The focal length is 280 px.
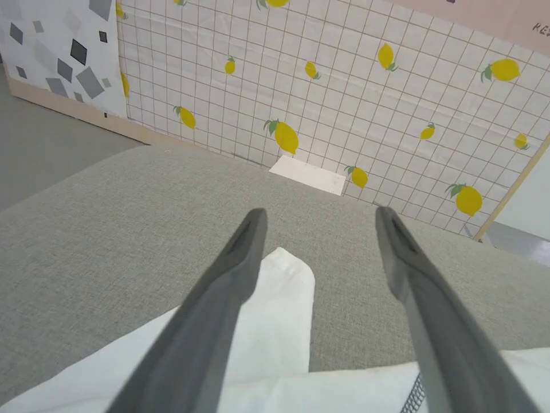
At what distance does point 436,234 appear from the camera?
1.155ft

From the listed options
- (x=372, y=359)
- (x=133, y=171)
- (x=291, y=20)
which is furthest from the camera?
(x=291, y=20)

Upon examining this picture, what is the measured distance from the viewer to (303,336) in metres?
0.20

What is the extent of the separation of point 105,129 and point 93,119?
0.173ft

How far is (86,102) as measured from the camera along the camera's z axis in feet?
3.56

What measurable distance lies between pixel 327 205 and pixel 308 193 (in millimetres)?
33

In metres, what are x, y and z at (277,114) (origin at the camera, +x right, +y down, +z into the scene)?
(0.007, -0.285, 0.864)

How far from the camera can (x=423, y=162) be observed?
78.5 cm

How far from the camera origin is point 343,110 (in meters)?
0.79

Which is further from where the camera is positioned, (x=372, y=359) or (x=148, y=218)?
(x=148, y=218)

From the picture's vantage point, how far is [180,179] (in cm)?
35.8

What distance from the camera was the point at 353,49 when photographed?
69.7 centimetres

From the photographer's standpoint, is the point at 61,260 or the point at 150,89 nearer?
the point at 61,260

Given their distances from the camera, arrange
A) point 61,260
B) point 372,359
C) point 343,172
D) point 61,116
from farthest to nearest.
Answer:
point 61,116 → point 343,172 → point 61,260 → point 372,359

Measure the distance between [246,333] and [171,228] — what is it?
136 mm

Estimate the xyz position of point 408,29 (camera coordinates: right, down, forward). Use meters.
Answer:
(0.324, -0.433, 0.632)

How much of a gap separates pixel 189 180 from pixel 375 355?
0.911ft

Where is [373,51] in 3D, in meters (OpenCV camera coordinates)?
(0.251, -0.400, 0.685)

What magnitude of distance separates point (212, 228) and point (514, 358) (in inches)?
11.54

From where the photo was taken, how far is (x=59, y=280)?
228 mm

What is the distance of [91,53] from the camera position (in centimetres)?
96.2

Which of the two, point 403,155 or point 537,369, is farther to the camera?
point 403,155
